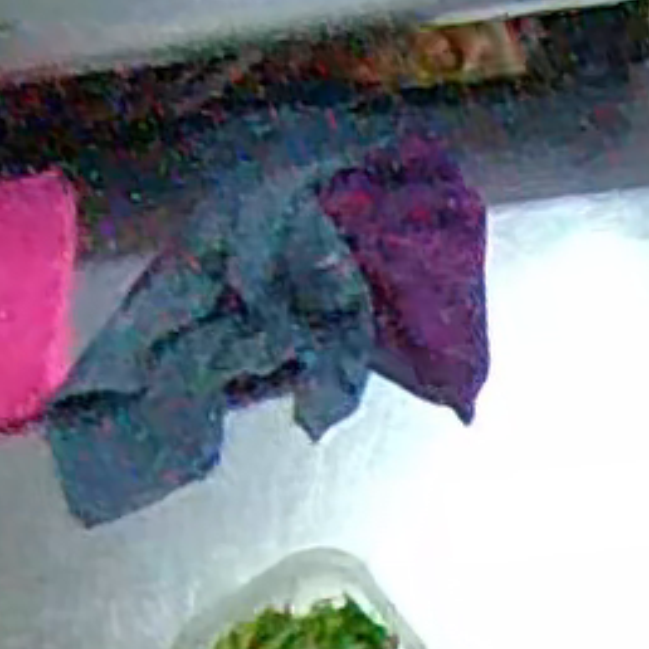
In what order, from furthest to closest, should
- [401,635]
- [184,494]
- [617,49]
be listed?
[617,49], [184,494], [401,635]

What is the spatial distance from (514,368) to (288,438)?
0.107 m

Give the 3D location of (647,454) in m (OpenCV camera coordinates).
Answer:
(0.138, 0.055, 0.648)

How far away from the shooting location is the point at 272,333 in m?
0.678

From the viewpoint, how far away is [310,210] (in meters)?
0.697

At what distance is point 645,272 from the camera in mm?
717

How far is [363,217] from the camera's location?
2.308 feet

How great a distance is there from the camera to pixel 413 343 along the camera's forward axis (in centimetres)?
67.9

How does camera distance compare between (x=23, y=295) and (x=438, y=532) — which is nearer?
(x=438, y=532)

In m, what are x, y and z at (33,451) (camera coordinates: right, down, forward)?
(-0.125, 0.054, 0.666)

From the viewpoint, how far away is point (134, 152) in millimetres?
712

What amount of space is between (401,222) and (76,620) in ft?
0.753

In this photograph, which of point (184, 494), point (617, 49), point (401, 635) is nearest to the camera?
point (401, 635)

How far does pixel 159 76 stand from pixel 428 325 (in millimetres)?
170

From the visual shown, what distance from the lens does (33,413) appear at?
678 millimetres

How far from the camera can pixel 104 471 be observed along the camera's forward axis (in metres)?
0.660

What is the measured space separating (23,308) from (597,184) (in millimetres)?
285

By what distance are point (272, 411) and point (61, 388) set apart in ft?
0.306

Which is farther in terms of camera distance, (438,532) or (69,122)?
(69,122)

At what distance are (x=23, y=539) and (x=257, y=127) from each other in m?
0.213

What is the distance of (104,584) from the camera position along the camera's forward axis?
24.98 inches

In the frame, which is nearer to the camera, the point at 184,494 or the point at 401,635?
the point at 401,635

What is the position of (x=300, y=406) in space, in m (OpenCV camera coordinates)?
(-0.010, 0.036, 0.673)
